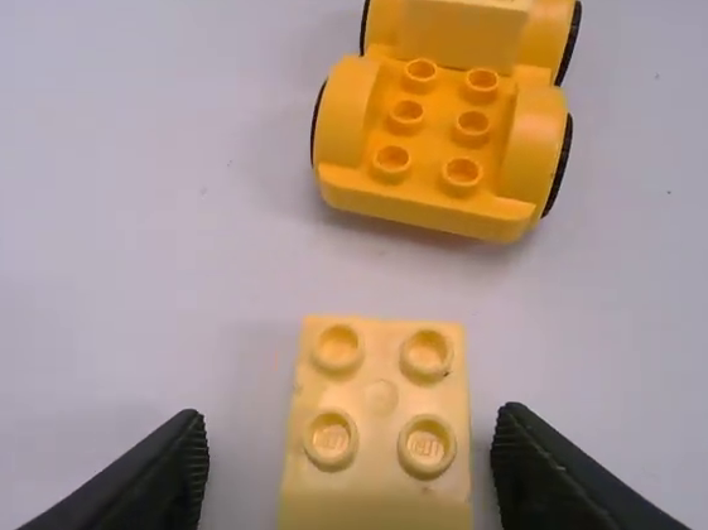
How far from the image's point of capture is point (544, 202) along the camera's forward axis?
0.11m

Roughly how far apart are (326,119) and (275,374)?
0.06 m

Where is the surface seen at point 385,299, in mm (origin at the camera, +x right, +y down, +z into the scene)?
(8, 8, 121)

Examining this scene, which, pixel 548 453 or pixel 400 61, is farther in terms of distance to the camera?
pixel 400 61

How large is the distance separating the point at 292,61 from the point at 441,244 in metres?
0.09

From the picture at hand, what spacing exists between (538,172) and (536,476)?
0.201 feet

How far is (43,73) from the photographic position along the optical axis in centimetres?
17.0

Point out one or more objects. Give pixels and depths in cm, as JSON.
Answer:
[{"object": "yellow chassis", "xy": [441, 135], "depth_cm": 11.8}, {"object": "loose yellow blk", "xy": [379, 389], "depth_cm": 8.8}]

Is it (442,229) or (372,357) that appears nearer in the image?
(372,357)

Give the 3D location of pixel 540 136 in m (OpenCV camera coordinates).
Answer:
(0.039, -0.027, 0.103)

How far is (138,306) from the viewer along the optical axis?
0.12m

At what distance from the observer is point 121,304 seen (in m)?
0.12

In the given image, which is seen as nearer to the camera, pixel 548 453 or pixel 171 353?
pixel 548 453

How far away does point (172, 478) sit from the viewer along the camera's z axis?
3.02 inches

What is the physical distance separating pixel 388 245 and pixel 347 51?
3.22 inches

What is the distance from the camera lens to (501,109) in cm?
12.1

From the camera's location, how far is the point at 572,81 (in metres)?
0.16

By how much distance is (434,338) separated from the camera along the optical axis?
0.09m
